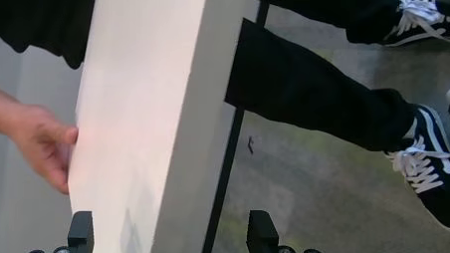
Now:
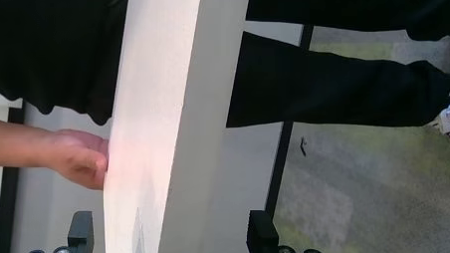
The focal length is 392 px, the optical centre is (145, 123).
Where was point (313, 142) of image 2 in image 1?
[259, 141]
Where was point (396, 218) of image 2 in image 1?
[332, 211]
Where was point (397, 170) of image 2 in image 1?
[335, 167]
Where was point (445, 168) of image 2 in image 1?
[375, 165]
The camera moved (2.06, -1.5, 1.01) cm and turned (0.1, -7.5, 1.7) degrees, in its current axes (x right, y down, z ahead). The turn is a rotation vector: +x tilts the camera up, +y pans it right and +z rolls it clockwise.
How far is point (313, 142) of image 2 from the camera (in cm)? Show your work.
Same point in image 1: (259, 141)
Lens distortion: small
Corrected for the turn = (259, 141) rotated by (-0.1, 7.5, -1.7) degrees = (318, 138)
Shift in x = 318 - 313 = 5 px, too small to triangulate
Depth by eye ≈ 137.7 cm
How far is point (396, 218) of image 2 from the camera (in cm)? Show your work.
Same point in image 1: (332, 211)
Lens distortion: small
Corrected for the turn = (332, 211) rotated by (-0.1, 7.5, -1.7) degrees = (403, 212)
Shift in x = 403 - 396 = 7 px, too small to triangulate
Depth by eye ≈ 99.5 cm
